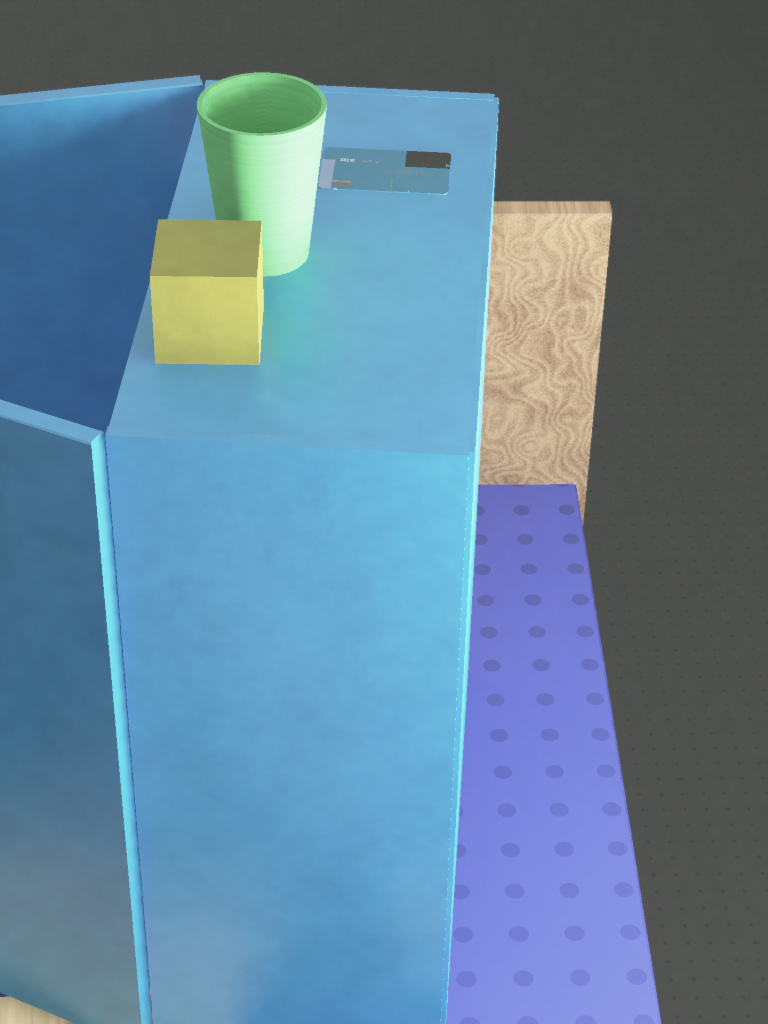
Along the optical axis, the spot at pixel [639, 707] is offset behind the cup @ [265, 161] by 1.58 m.
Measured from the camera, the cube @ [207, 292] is 1.27 m away.
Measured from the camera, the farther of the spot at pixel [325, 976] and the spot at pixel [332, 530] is the spot at pixel [325, 976].
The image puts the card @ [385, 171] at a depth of 1.47 m.
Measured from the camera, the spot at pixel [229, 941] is 1.51 m away.
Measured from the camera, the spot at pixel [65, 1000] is 1.59 m away.
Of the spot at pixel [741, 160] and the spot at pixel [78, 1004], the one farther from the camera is the spot at pixel [741, 160].
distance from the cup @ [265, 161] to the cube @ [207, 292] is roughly 0.10 m
